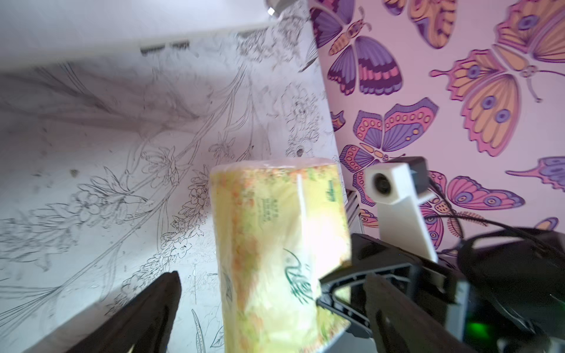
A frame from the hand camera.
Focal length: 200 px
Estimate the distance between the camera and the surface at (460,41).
35 centimeters
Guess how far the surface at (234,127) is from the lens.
28 centimeters
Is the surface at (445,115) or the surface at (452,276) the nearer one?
the surface at (452,276)
